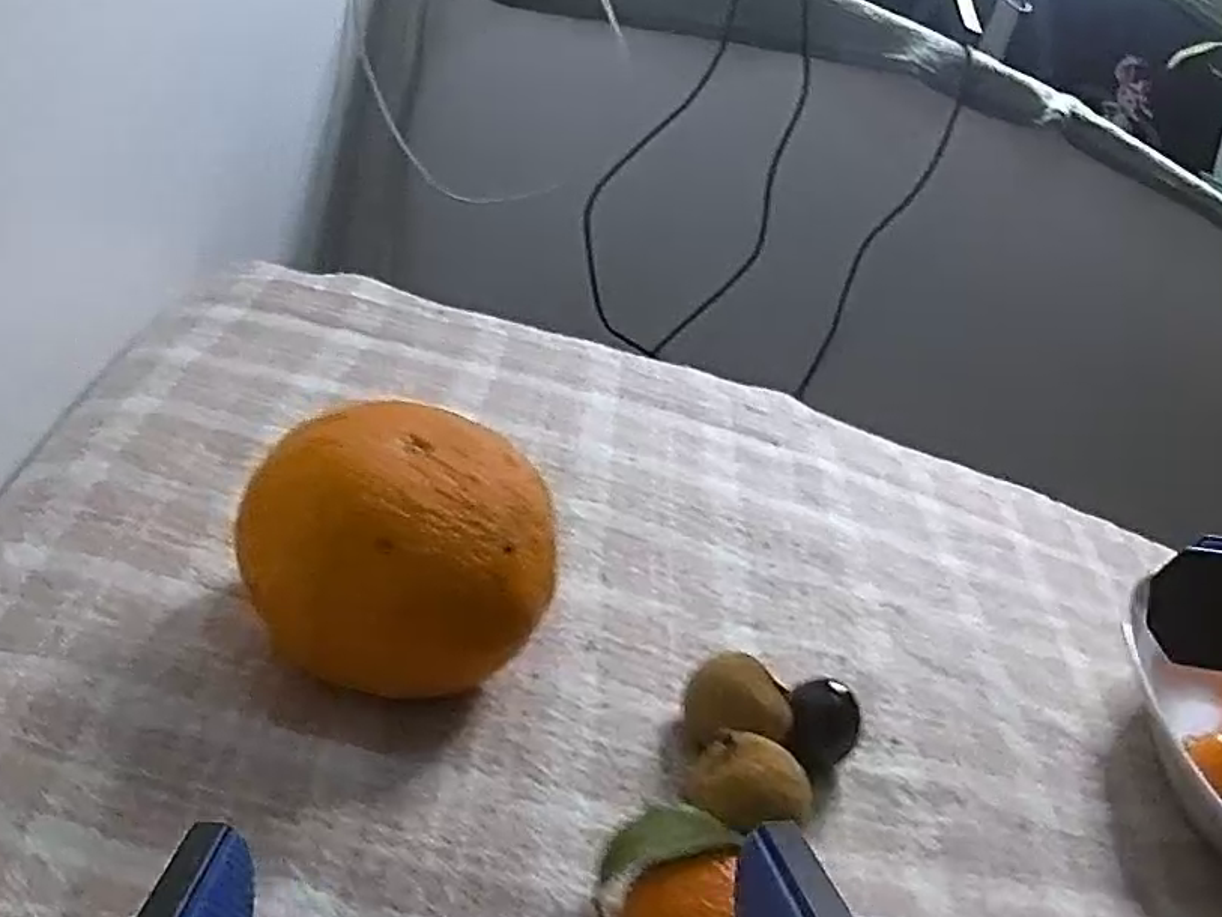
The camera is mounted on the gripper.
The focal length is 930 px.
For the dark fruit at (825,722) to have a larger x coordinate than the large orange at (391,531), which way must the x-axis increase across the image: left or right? right
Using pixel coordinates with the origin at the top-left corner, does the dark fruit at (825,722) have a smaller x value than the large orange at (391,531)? no
